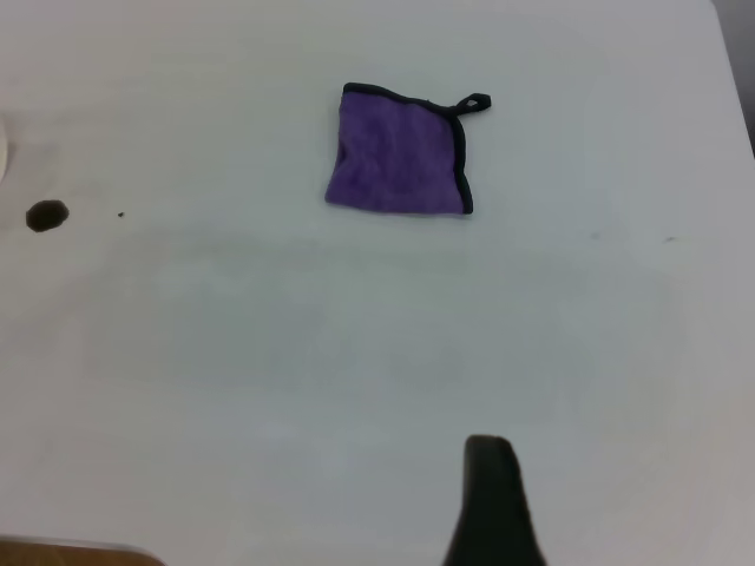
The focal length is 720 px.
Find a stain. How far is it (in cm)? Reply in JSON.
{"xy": [45, 215], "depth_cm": 55.6}
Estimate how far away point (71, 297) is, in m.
0.523
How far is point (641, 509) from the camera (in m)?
0.463
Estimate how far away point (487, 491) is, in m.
0.104
